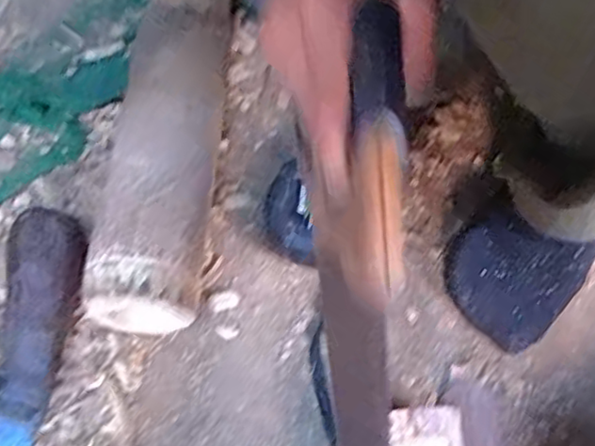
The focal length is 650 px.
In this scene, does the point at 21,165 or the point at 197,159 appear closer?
the point at 197,159

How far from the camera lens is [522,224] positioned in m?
0.454

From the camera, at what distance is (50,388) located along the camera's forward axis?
1.486 feet

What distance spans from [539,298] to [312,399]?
6.82 inches

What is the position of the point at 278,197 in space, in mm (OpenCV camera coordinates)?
(-12, -16, 480)

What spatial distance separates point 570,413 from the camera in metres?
0.424

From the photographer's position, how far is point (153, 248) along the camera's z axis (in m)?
0.436

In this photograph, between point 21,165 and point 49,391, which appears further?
point 21,165

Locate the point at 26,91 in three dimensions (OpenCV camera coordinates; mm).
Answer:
(-212, -99, 571)

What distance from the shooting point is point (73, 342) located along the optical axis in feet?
1.565

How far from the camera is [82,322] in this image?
484mm

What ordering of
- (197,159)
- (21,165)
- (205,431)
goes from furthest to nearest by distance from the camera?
(21,165), (197,159), (205,431)

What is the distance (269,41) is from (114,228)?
17.0 cm

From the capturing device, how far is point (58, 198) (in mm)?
537

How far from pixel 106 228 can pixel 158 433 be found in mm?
140

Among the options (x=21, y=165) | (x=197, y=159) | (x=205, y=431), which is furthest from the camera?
(x=21, y=165)

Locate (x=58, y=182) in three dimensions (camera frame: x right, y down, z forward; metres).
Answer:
(-0.181, -0.027, 0.540)

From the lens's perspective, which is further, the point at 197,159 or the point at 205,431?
the point at 197,159

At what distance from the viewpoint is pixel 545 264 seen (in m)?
0.442

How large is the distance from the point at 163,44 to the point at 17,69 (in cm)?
15.0

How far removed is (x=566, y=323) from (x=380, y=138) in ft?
0.799

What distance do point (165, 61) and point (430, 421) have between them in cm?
31.5

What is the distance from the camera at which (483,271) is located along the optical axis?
1.484ft
